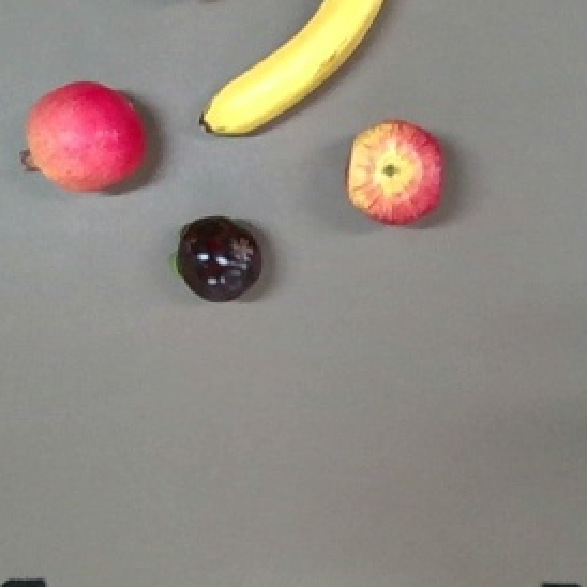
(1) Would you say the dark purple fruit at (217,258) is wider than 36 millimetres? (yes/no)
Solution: yes
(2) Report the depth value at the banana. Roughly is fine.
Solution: 563 millimetres
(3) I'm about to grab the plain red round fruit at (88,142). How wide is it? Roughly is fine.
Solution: 78 millimetres
